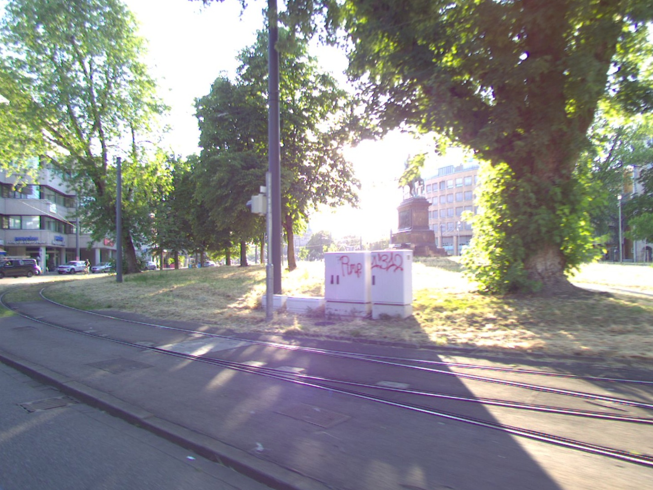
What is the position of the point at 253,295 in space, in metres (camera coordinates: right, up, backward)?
(-2.28, -1.53, -14.08)

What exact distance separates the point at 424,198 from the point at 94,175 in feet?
95.3

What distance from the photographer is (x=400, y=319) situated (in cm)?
896

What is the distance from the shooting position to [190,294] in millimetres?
14995

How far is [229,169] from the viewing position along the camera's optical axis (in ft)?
75.8

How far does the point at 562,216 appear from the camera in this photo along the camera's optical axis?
9.59 m

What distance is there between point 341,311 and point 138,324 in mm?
4843

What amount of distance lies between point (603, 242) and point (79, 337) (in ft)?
37.9

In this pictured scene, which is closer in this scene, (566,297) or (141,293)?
(566,297)

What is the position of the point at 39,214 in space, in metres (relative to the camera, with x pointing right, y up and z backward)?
(-37.72, 3.84, -59.92)

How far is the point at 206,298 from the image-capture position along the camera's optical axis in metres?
13.6

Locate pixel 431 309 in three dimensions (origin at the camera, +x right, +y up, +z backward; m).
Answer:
(2.19, -1.30, -9.32)

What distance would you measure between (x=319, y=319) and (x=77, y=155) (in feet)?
89.2

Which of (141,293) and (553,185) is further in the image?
(141,293)

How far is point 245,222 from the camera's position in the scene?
2613 cm

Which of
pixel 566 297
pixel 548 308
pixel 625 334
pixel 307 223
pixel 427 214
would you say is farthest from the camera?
pixel 427 214

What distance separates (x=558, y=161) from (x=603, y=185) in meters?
1.29

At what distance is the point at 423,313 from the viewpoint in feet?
29.8

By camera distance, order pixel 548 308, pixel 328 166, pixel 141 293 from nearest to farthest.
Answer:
pixel 548 308, pixel 141 293, pixel 328 166

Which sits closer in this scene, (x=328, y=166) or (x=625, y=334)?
(x=625, y=334)

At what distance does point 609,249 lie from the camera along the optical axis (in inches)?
381

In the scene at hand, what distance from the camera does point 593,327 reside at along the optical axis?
23.1 ft

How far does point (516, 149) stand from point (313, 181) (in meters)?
15.1
